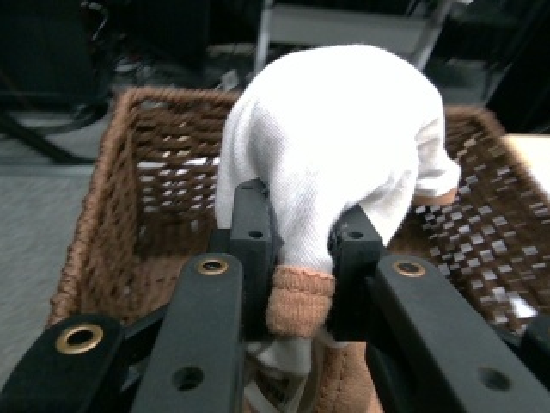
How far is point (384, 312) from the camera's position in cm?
7.2

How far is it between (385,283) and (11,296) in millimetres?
1045

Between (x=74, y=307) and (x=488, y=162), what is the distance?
27.2 centimetres

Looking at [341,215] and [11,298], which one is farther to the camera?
[11,298]

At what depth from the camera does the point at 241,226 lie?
0.279 feet

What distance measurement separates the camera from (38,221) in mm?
1035

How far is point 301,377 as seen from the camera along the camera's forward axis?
0.091 m

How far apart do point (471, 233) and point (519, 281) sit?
5.2 cm

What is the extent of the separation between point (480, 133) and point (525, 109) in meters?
1.398

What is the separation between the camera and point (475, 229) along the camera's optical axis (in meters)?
0.278

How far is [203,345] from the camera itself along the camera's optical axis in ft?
0.178

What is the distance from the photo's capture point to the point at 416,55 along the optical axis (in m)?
1.705

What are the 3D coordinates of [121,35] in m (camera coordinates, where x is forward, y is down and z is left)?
(1.608, -0.751, 0.675)

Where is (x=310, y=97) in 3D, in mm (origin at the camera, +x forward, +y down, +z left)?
(98, -29, -9)

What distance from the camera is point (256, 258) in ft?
0.266

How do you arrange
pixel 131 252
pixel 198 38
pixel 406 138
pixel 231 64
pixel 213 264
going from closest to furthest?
pixel 213 264 < pixel 406 138 < pixel 131 252 < pixel 198 38 < pixel 231 64

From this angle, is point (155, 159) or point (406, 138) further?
point (155, 159)

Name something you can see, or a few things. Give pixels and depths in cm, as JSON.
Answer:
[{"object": "basket", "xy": [150, 172], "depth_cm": 27.2}]
